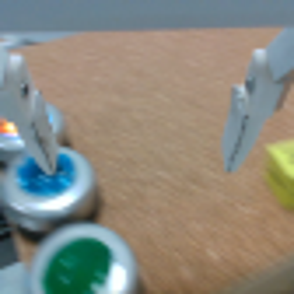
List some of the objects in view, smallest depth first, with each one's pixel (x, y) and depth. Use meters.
- green and silver button: [89, 257]; 0.228 m
- yellow block: [281, 155]; 0.282 m

